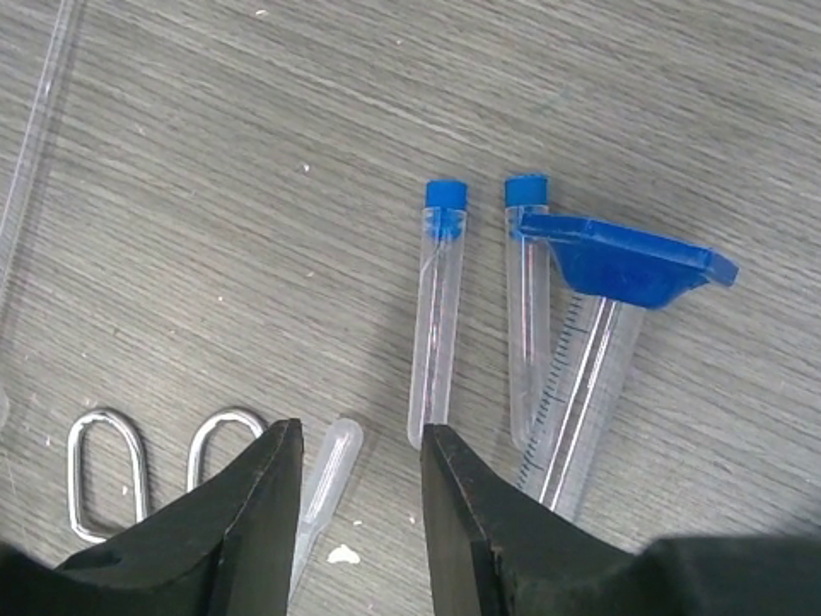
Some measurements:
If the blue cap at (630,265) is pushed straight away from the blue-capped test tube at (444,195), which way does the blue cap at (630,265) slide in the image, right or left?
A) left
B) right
B) right
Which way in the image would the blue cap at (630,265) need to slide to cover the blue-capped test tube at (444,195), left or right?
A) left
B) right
A) left
